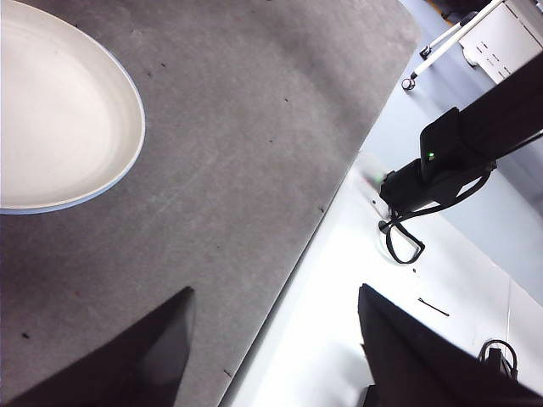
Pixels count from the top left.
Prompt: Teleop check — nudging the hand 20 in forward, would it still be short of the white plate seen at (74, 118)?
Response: no

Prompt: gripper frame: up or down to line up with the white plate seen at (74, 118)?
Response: up

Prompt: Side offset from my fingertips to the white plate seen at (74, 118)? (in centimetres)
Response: left 18.3

